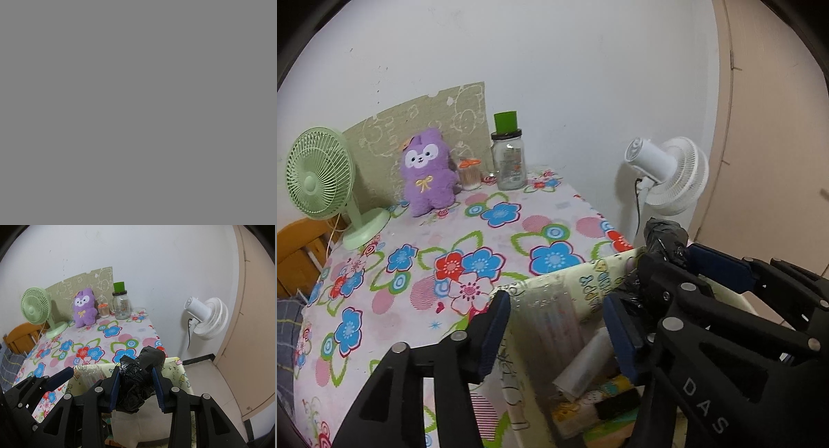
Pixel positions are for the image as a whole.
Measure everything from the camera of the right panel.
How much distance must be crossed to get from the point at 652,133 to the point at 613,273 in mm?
767

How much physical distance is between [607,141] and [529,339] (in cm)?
69.5

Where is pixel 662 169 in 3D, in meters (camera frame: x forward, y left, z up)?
(0.579, -0.334, 0.222)

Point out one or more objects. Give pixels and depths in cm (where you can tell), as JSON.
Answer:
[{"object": "green lid", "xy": [506, 122], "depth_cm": 40.6}, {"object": "flowered table", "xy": [415, 269], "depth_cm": 30.0}, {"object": "purple plush toy", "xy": [427, 172], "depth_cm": 40.9}, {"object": "yellow-patterned fabric bin", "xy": [587, 283], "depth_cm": 16.9}, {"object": "green desk fan", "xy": [318, 179]}, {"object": "small orange-lidded jar", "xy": [469, 174], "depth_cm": 49.2}]

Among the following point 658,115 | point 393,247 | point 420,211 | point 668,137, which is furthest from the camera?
point 668,137

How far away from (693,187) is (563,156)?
0.418 m

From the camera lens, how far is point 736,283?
0.088 meters

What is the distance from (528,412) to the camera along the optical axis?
0.091 metres

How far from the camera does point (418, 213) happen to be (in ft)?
1.398

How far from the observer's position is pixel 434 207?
457 millimetres

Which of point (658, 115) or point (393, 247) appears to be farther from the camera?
point (658, 115)

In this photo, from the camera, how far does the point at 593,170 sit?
28.15 inches

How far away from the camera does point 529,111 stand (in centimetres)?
52.1

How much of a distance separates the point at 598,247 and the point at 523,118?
44.0 cm

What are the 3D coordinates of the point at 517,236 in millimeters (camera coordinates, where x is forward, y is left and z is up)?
(360, 64, 8)

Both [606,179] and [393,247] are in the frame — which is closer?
[393,247]

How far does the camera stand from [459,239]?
0.360 meters

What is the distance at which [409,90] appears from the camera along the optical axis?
349mm
